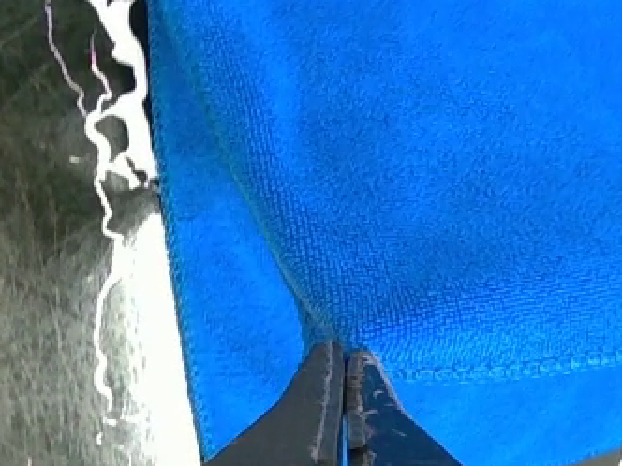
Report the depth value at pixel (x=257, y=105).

18.1 centimeters.

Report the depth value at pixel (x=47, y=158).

23.3 centimeters.

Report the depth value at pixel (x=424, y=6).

21.8 centimeters.

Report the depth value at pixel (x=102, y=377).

25.1 centimeters.

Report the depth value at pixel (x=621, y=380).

33.8 centimeters.

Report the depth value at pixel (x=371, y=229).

16.4 centimeters.

